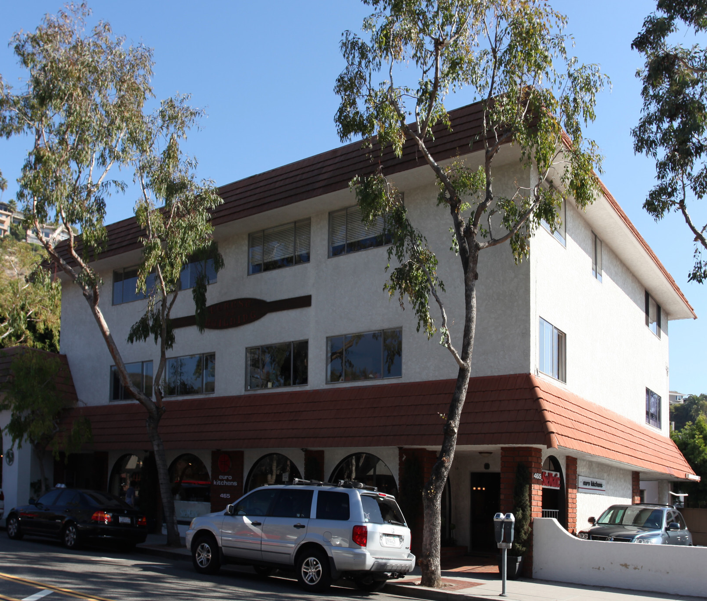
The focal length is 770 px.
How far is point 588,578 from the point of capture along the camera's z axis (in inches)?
580

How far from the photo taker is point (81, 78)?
775 inches

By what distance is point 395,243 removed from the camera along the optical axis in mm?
14232

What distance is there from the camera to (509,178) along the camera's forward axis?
17.1m

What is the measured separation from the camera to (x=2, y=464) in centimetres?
2627

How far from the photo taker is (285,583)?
1360 centimetres

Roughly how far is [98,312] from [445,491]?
9753 mm

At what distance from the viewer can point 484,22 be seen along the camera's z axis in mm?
14184

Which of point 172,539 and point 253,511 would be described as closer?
point 253,511

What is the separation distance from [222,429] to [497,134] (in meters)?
10.9

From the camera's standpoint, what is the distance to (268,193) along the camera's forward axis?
20633mm

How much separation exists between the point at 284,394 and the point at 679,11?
12.5 metres

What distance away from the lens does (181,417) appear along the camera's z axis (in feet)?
72.4

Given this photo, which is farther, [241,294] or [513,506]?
[241,294]

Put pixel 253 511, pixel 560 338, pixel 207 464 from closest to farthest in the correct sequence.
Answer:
pixel 253 511 < pixel 560 338 < pixel 207 464

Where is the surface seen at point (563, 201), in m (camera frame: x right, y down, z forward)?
(4.59, -2.16, 16.82)

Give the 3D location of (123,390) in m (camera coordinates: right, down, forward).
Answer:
(-7.51, 2.96, 25.21)

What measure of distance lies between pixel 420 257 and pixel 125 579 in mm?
7336

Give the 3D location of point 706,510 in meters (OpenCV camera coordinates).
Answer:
(14.47, 8.60, 31.12)

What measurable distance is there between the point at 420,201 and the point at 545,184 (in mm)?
2969

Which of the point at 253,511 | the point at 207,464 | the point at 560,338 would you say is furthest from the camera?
the point at 207,464

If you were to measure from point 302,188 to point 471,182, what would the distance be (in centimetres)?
655
